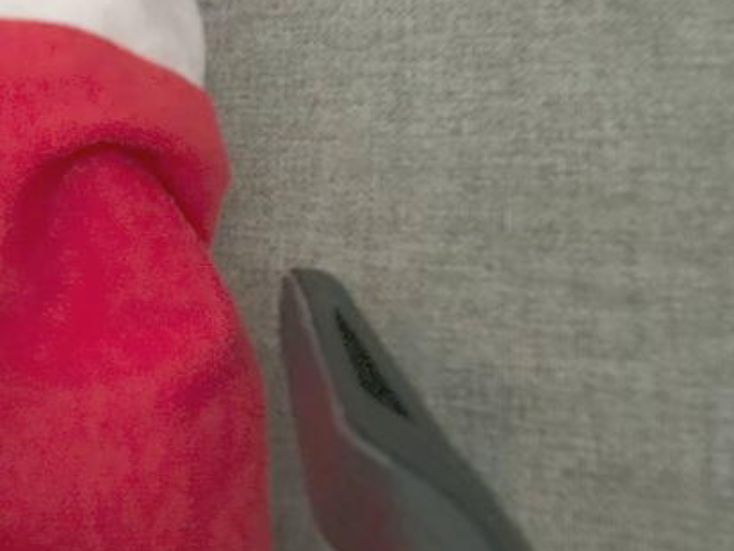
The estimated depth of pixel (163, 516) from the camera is 9.4 cm.
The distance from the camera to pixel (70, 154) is 9.2 cm.
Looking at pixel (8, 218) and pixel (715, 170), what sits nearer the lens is pixel (8, 218).
